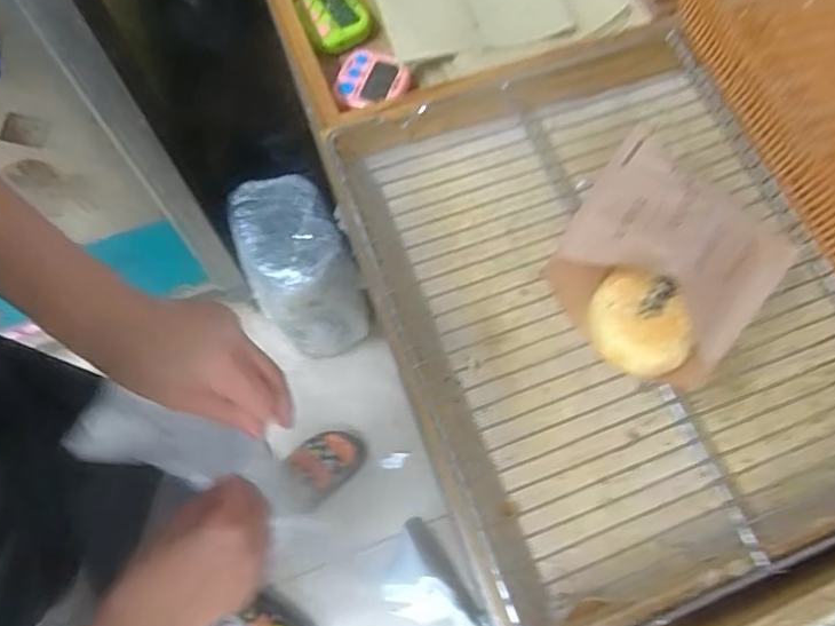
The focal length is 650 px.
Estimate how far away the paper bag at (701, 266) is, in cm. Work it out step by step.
Opposite edges: (579, 206), (746, 328)
True span ≈ 13.8 cm
Span in pixels = √((746 - 579)² + (328 - 206)²) = 207 px
Distance = focal length · true span / span in pixels = 650 · 13.8 / 207 = 43.3 cm
